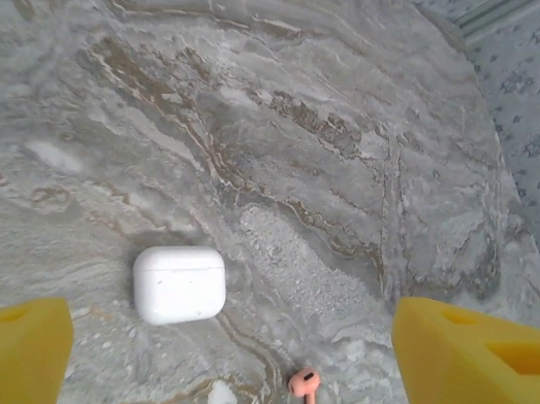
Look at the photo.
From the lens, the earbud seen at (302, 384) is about twenty-seven centimetres away.
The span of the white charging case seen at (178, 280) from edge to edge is six centimetres.
